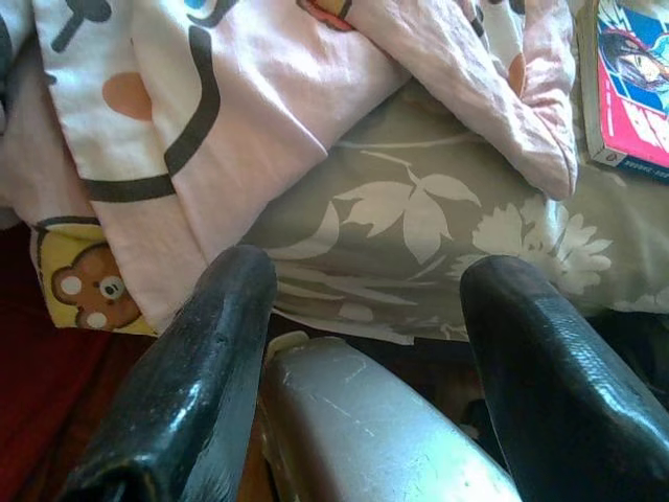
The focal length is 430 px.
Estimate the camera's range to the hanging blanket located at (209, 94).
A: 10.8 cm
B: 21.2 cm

B

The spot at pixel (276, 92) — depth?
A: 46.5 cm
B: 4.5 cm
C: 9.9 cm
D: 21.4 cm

D

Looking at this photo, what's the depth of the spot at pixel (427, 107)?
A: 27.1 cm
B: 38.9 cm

A

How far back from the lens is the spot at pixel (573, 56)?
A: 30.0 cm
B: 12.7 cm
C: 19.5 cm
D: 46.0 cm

A

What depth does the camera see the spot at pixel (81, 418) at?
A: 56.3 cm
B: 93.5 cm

A

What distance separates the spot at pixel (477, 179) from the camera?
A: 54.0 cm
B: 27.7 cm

B

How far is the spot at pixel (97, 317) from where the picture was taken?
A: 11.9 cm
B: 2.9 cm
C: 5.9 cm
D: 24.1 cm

D

